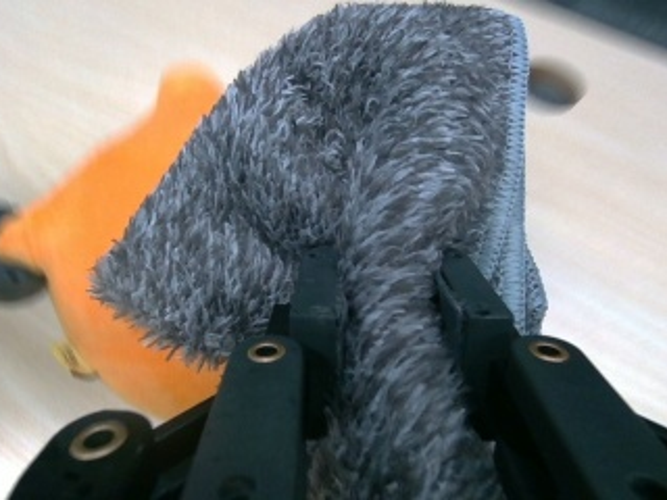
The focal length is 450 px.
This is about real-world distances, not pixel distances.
The straight-line distance between the spot at (x=524, y=432) and the spot at (x=138, y=67) is 345 millimeters.
The straight-line distance between the spot at (x=567, y=61) and the spot at (x=574, y=213) is 140 millimeters.
The straight-line distance between the spot at (x=663, y=140) and the spot at (x=17, y=101) is 439 millimeters.
The depth gap between the spot at (x=524, y=432) and the farther spot at (x=574, y=213) is 208 millimeters.
Along the camera's viewing axis, the spot at (x=663, y=140) is 303 millimeters out.
The spot at (x=567, y=61) lies at roughly 338 millimeters from the camera.
